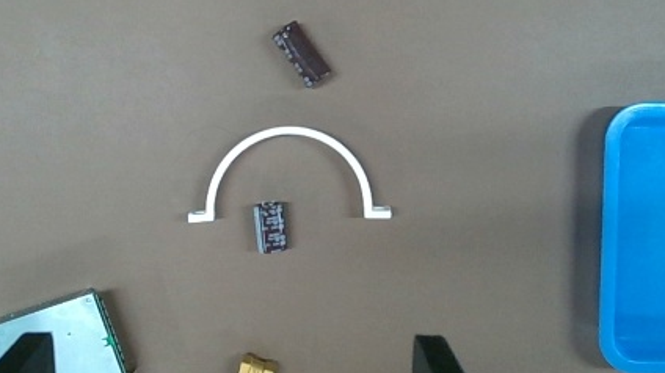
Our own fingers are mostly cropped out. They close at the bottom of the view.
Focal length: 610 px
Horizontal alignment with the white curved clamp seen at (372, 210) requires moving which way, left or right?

Right.

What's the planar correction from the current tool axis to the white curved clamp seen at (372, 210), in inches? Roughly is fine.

Right by 4 inches / down by 2 inches.

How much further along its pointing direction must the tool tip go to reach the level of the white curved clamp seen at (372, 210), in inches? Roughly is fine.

About 17 inches.

